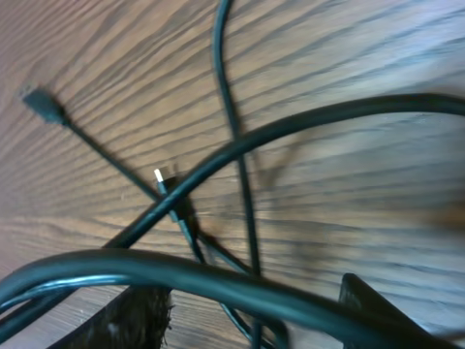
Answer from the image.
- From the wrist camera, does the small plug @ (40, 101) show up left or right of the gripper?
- left
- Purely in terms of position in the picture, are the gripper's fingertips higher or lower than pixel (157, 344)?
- higher
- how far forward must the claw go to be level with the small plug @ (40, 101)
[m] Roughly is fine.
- around 0.16 metres
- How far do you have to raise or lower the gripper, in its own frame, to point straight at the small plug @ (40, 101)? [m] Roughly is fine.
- up 0.02 metres
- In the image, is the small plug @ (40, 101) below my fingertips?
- no
